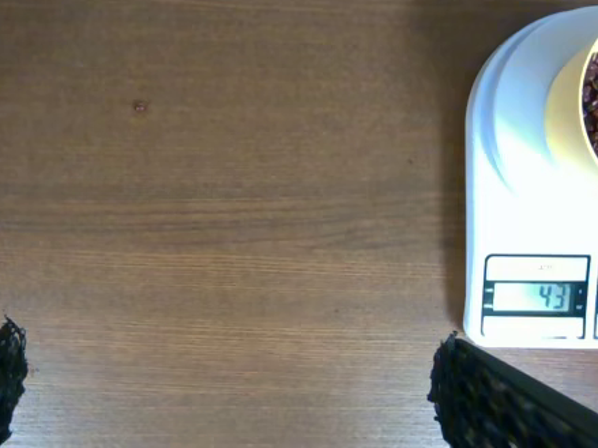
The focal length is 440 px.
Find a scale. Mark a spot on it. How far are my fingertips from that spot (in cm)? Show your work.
Where the fingertips would meet: pixel (232, 360), depth ≈ 9.5 cm
Scale: pixel (567, 238), depth ≈ 28.4 cm
Ahead = object depth - fingertip depth = 28.4 - 9.5 = 18.9 cm
Right of the fingertips ≈ 21.5 cm
Down from the fingertips ≈ -1.1 cm
Straight-line distance = √(ahead² + right² + down²) = √(18.9² + 21.5² + (-1.1)²) = 28.6 cm
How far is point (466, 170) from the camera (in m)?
0.299
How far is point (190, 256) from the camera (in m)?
0.310
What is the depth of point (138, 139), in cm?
31.5
